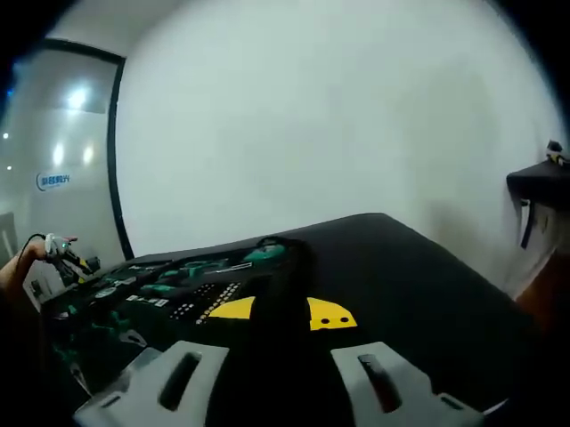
### What's the distance from my viewpoint to the surface at (x=259, y=157)? A rough figure will do.
0.58 m

### The surface at (x=404, y=213) and the surface at (x=240, y=194): which one is nearer to the camera?
the surface at (x=404, y=213)

### Depth estimate for the surface at (x=334, y=137), please. A rough figure will do.
0.51 m

